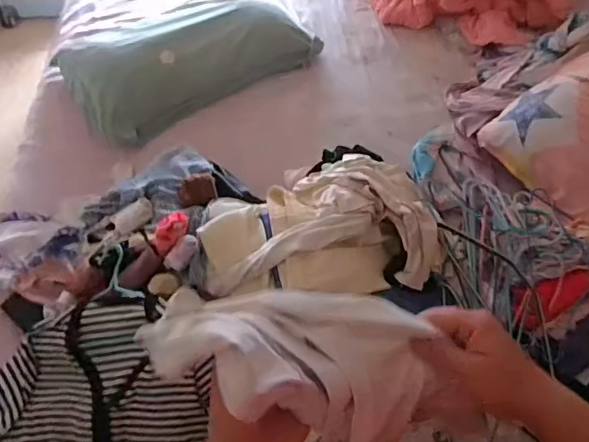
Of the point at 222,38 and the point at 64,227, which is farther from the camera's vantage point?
the point at 222,38

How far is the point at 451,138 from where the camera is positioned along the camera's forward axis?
138.1 cm

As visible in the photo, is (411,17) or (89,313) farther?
(411,17)

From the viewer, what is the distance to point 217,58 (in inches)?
61.19

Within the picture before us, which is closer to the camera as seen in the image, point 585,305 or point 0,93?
point 585,305

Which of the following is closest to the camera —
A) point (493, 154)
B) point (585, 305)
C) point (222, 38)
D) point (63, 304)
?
point (585, 305)

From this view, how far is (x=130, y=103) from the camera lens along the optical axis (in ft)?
4.765

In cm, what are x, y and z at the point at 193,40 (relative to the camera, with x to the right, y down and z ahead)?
(-28.6, -52.5, 151.1)

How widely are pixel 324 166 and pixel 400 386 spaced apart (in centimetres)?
88.7

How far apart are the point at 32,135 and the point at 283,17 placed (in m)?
0.793

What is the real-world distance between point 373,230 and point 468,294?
0.255m

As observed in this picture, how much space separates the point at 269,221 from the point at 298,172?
0.227 m

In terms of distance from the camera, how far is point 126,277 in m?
1.111

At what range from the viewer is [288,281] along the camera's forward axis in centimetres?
103.8

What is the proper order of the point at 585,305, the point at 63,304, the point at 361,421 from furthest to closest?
the point at 63,304, the point at 585,305, the point at 361,421

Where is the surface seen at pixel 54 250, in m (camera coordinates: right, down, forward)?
(-0.544, 0.066, 1.252)

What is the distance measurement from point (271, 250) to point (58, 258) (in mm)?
524

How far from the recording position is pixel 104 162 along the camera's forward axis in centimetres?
148.1

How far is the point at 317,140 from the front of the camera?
4.668 ft

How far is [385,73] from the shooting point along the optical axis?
5.358 ft

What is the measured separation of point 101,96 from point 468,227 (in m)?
1.025

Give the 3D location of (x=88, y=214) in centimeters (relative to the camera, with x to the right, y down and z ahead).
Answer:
(-47.8, -1.6, 126.9)

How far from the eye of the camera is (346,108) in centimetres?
159.8
